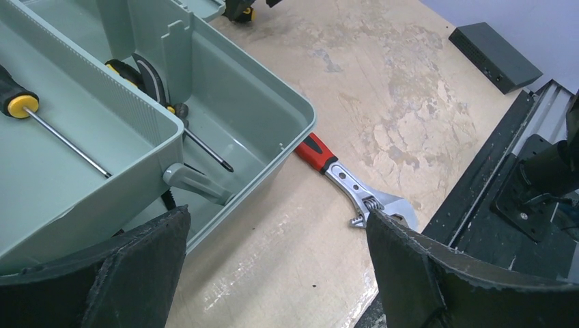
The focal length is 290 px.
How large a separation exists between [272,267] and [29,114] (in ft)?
0.722

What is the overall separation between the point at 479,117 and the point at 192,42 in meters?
0.457

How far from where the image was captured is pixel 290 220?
12.46 inches

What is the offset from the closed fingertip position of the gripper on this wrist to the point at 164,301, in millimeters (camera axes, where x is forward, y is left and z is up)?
(-32, 44, -30)

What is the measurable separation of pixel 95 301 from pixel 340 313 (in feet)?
0.825

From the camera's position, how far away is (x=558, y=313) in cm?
4.6

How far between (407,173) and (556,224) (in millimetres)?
215

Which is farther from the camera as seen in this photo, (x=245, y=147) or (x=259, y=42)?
(x=259, y=42)

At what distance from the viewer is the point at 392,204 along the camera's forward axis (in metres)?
0.339

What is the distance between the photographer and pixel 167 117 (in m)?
0.141

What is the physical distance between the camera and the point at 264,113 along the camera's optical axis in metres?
0.288

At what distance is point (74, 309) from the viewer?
6.8cm

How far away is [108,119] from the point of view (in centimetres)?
17.6

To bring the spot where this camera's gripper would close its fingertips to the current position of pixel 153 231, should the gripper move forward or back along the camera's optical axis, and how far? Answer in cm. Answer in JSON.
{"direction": "back", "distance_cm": 4.0}

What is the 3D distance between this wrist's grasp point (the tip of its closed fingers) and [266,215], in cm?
16.8

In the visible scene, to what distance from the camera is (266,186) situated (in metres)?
0.329

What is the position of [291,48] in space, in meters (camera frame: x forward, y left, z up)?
(0.459, 0.003, 0.185)

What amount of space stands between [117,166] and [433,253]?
0.163 m

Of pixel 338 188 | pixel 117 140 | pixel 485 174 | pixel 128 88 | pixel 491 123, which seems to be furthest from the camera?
pixel 491 123

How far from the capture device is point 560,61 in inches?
21.95

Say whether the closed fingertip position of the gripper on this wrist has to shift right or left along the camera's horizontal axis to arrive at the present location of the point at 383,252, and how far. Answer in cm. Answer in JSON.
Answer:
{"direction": "right", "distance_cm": 4.5}

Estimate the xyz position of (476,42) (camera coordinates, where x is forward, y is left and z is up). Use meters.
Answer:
(0.556, -0.350, 0.238)

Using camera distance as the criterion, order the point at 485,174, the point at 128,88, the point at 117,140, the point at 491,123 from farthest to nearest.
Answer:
the point at 491,123 → the point at 485,174 → the point at 117,140 → the point at 128,88

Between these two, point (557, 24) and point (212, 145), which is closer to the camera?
point (212, 145)

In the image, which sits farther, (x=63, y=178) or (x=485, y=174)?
(x=485, y=174)

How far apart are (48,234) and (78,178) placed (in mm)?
56

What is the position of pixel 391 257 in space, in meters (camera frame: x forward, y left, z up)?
(0.110, -0.037, -0.034)
